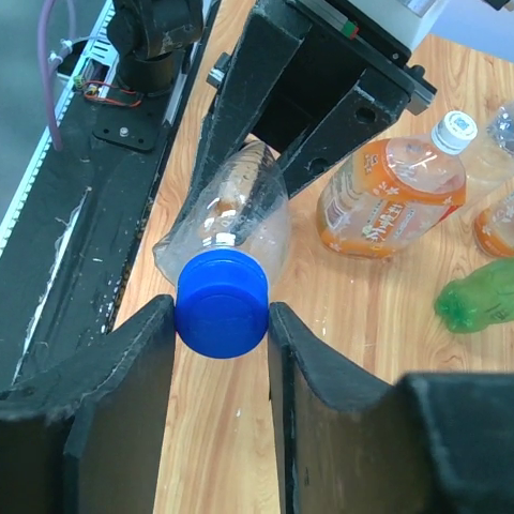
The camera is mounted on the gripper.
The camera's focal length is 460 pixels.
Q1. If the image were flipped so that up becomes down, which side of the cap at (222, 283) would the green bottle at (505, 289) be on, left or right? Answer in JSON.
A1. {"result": "right"}

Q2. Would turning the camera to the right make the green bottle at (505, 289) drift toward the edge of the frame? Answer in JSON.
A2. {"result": "no"}

